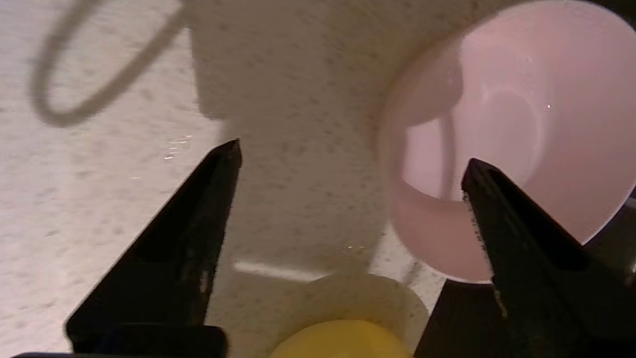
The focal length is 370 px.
**Question:** How far is pixel (332, 304) from where the picture was taken? No need to be exact. Answer in a sentence.
**Answer:** The camera is 9in from pixel (332, 304).

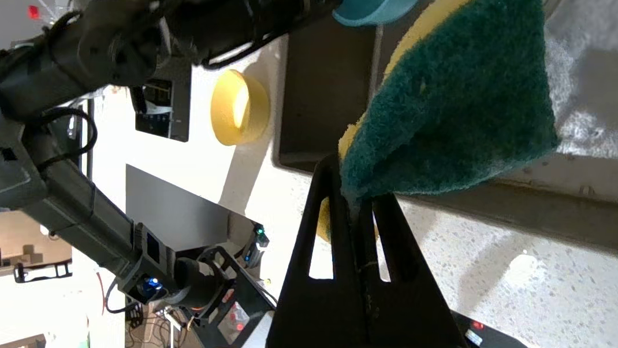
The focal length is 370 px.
**Question:** How far is pixel (110, 343) from where the picture was taken? No need to be exact. Answer in a sentence.
**Answer:** The camera is 52in from pixel (110, 343).

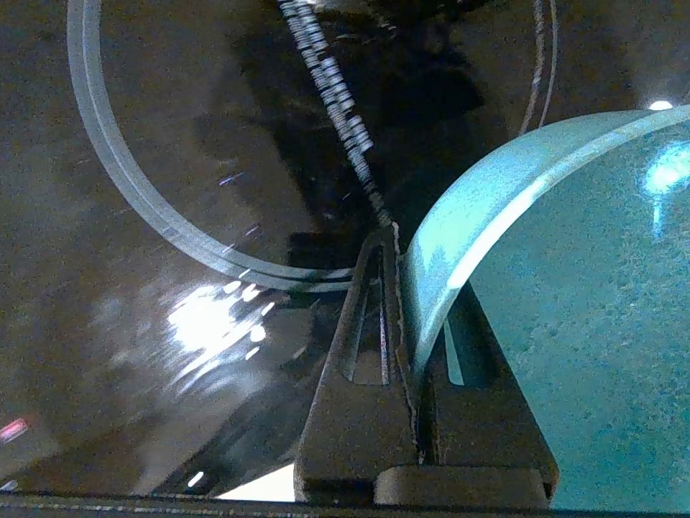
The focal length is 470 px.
**Question:** How far is pixel (117, 390) from where the picture was taken? No need to be exact. Answer in a sentence.
**Answer:** The camera is 9in from pixel (117, 390).

